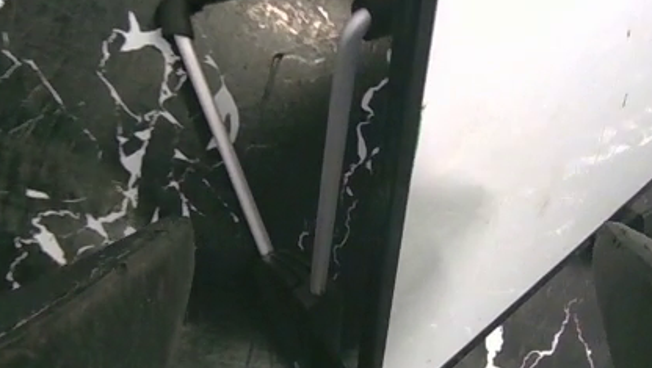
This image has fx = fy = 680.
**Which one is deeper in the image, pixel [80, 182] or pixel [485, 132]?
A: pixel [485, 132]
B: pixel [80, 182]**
B

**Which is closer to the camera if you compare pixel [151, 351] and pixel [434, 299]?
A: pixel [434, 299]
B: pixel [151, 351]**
B

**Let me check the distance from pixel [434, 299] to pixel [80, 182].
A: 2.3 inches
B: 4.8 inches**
B

